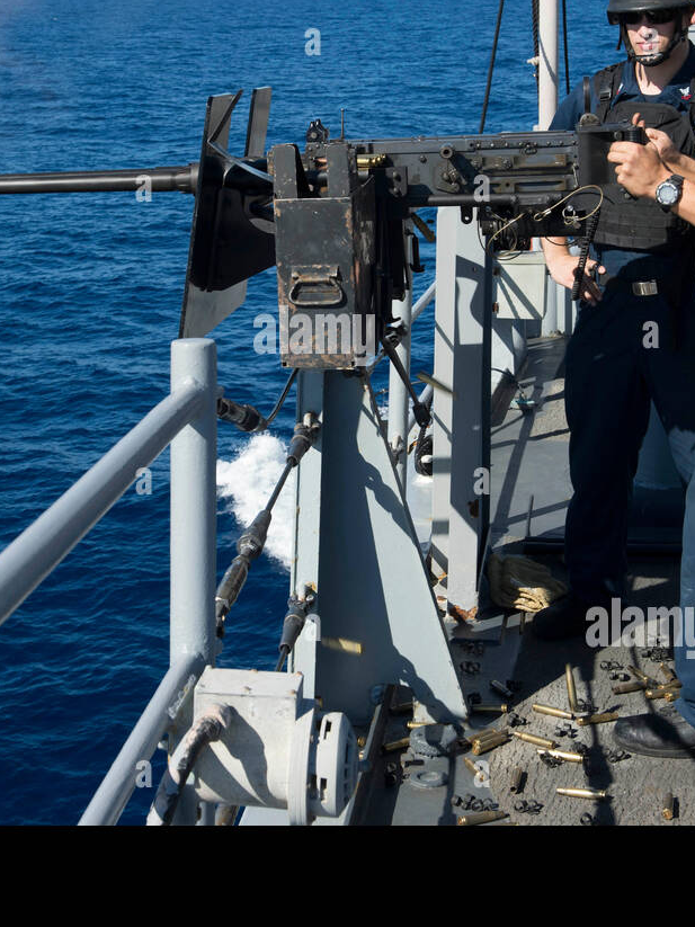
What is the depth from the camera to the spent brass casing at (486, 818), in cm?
361.3
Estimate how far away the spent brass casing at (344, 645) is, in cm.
416.0
